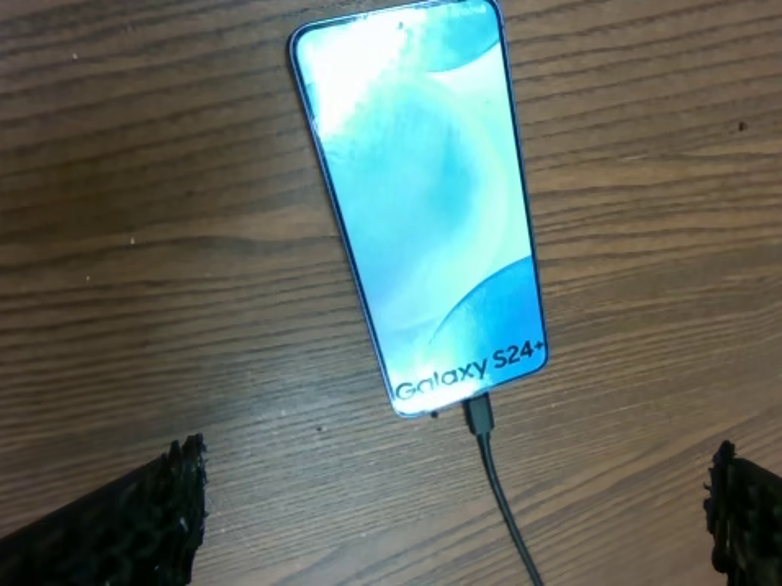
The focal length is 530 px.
Gripper frame: the phone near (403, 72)'s up/down offset from the tool axis? (Unit: m) No need to be exact. Number only. Positive means down. -0.06
side-to-side offset of the phone from fingertips
(Unit: m) No need to be exact. Number only. Use signs: + is right. -0.02
In the direction the gripper is pointing, how far off is the phone? (Unit: m) No need to be exact. Number only. 0.13
